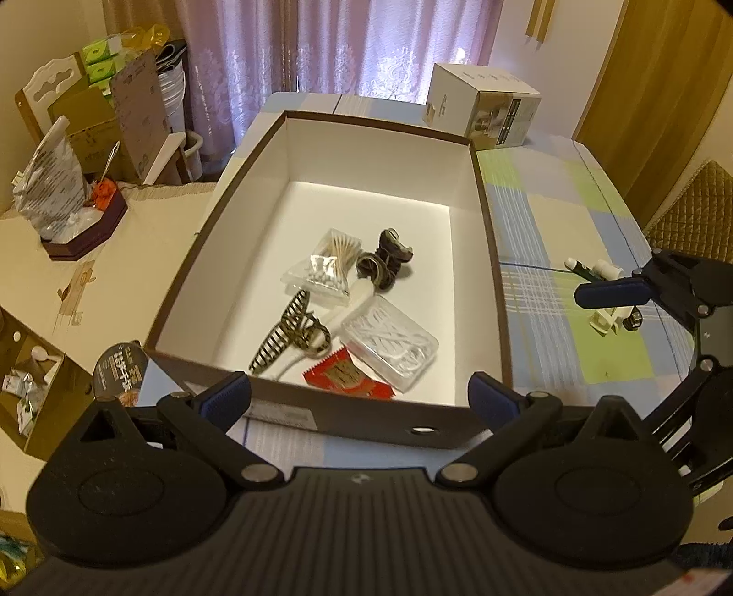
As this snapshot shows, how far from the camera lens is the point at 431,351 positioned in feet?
1.036

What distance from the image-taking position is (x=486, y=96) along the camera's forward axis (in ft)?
1.576

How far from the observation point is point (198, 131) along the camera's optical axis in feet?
4.747

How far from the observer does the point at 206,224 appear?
0.859ft

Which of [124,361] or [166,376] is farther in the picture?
[124,361]

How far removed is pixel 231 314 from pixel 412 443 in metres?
0.219

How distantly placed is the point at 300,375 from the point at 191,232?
2.025 feet

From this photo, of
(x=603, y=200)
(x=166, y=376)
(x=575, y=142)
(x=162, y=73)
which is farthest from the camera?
(x=162, y=73)

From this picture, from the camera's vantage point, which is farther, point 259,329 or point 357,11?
point 357,11

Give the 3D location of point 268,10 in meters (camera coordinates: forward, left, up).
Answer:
(0.963, 0.364, 1.105)

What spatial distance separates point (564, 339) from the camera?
0.367 meters

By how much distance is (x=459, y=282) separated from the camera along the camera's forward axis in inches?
14.61

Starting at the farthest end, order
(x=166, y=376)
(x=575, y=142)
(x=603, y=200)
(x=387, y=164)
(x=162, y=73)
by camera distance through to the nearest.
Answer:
(x=162, y=73) > (x=575, y=142) > (x=603, y=200) > (x=387, y=164) > (x=166, y=376)

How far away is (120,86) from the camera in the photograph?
691mm

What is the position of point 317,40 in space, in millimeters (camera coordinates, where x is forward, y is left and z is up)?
(1133, 181, 1045)

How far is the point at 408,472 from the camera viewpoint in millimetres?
61

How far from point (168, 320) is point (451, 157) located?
376mm

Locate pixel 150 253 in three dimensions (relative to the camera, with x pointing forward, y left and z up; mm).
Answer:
(721, 516, 93)

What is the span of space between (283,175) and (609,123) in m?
0.827

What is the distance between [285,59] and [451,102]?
1042mm

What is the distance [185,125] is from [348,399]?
1731 mm

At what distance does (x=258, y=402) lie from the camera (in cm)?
22.8

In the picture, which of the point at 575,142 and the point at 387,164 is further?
the point at 575,142
